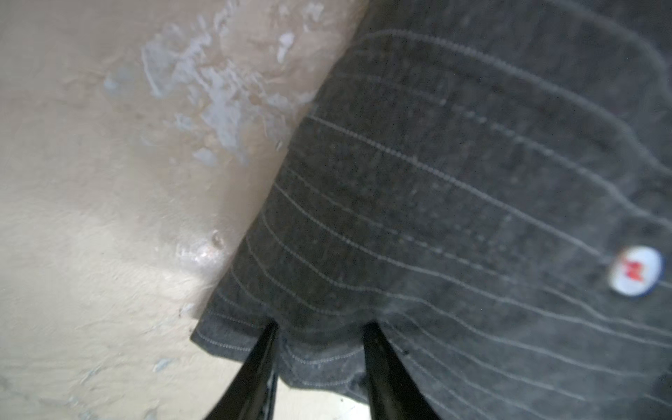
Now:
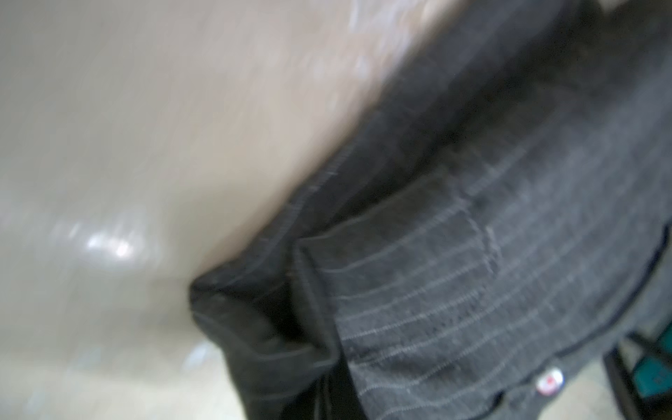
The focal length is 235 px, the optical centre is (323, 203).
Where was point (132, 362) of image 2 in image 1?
[119, 373]
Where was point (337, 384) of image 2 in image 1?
on the gripper
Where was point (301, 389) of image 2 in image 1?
on the gripper
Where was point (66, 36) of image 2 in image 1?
out of view
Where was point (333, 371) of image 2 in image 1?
on the gripper
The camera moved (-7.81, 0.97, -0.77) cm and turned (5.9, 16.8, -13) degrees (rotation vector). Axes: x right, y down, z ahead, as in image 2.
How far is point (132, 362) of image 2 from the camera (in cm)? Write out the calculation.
Same point in image 1: (119, 373)
Lens distortion: small, but non-square pixels can throw off triangulation
Depth by eye ≈ 7.9 cm
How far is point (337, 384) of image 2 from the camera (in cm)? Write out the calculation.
Same point in image 1: it moves with the camera, so can't triangulate
Depth by eye ≈ 6.4 cm
